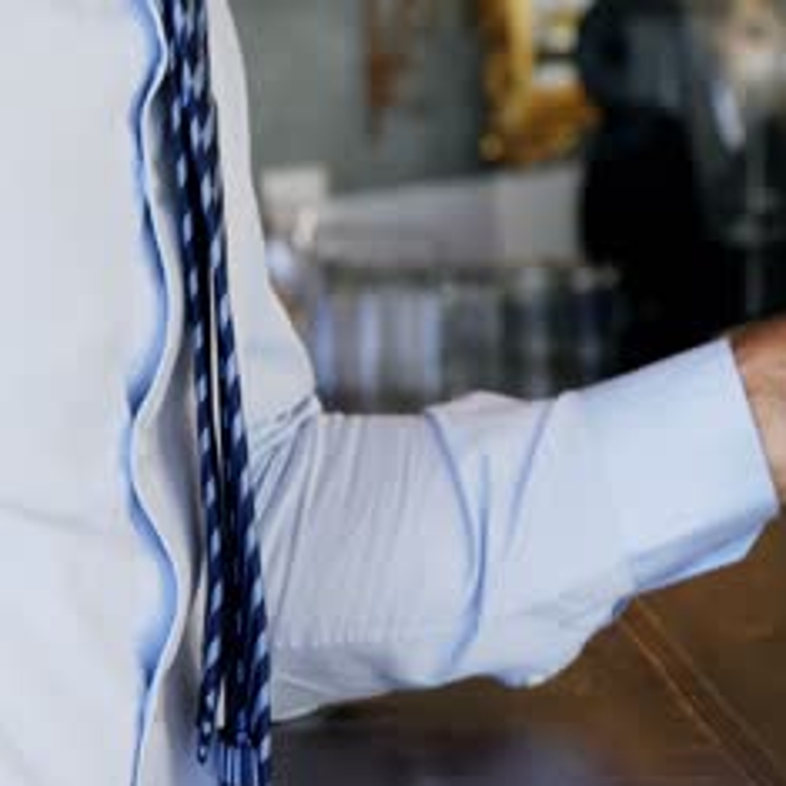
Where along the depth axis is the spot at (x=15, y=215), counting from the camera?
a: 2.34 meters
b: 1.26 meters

b

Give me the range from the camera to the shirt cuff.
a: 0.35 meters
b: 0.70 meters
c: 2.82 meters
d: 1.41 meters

d

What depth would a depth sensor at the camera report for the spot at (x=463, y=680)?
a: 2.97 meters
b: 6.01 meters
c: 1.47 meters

c

